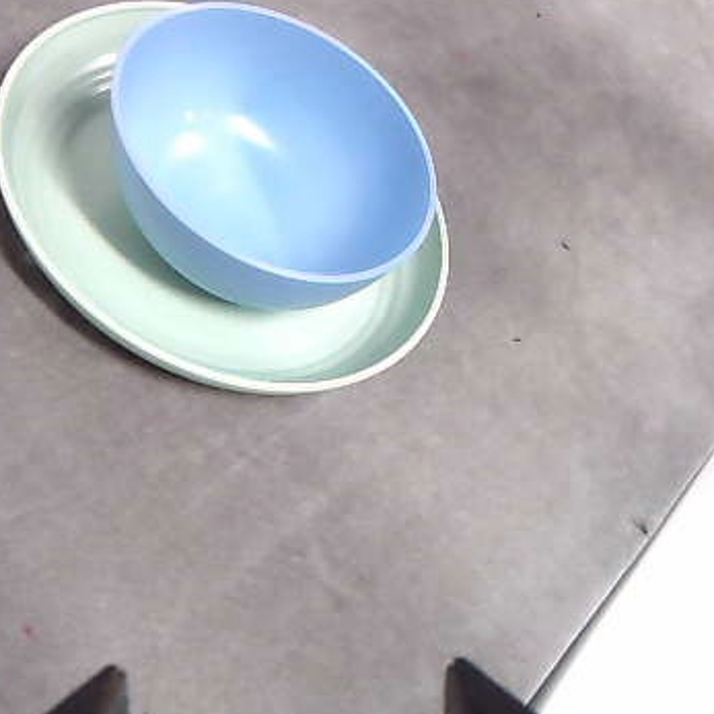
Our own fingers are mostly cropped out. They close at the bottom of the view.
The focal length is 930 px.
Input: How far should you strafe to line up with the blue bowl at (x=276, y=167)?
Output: Left: 0.7 centimetres.
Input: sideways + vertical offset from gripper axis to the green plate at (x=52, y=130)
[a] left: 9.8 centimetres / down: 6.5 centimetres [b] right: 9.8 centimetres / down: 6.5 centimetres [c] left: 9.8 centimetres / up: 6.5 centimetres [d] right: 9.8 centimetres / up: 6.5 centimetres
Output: c
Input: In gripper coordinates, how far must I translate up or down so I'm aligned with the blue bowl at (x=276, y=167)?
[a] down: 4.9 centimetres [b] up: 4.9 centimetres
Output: b
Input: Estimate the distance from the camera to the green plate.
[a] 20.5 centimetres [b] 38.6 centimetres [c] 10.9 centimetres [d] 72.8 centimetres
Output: b
